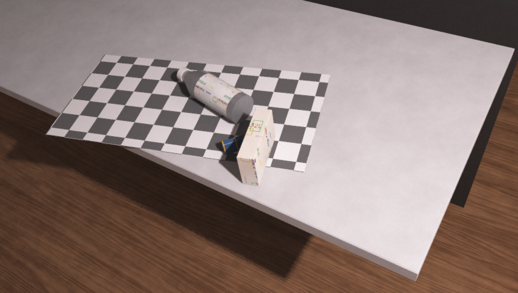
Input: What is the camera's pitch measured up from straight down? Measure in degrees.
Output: 42
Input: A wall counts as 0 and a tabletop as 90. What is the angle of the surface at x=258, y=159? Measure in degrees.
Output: 0
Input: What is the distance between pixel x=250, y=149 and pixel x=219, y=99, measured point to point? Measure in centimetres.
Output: 16.8
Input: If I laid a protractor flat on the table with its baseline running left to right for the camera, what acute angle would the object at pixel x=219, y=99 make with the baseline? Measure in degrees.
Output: 43
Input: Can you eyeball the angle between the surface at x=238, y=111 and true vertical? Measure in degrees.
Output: 0
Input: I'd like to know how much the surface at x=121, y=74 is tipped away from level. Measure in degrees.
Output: 0
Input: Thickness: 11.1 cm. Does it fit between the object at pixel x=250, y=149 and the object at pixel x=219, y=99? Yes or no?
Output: No
